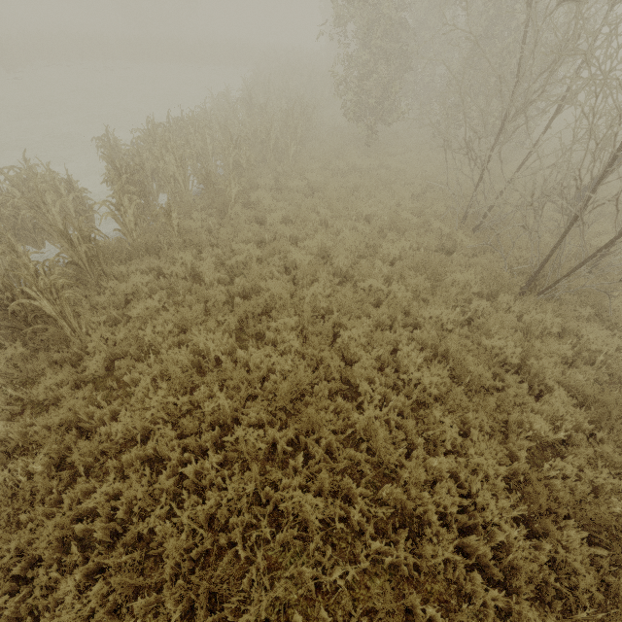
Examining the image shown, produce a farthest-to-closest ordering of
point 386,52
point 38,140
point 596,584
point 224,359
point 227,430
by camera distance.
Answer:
point 38,140 → point 386,52 → point 224,359 → point 227,430 → point 596,584

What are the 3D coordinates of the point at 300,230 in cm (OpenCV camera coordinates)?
(-29, -224, 870)

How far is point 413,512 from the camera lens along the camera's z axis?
4.00 metres

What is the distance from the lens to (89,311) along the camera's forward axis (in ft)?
19.3

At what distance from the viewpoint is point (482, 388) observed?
561 centimetres

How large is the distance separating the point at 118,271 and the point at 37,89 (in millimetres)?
25004

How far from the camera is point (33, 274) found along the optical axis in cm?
488

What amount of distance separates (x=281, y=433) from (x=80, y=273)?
5.75m

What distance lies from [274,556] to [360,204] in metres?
8.42

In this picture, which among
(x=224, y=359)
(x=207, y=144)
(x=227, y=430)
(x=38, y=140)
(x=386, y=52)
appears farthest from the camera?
(x=38, y=140)

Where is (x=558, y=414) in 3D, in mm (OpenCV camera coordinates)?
(3992, 1671, 5020)

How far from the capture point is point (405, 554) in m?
3.59

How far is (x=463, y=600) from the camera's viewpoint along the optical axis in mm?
3568

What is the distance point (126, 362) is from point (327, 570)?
425 cm

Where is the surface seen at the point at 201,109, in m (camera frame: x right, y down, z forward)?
(-4.88, -9.01, 13.89)

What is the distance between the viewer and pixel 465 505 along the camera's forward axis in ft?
14.0

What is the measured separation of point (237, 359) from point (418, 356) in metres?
3.30

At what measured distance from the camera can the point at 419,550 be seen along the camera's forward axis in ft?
12.4

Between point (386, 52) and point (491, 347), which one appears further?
point (386, 52)

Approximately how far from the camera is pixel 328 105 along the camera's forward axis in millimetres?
18453

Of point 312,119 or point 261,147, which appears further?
point 312,119

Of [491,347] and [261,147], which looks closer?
[491,347]
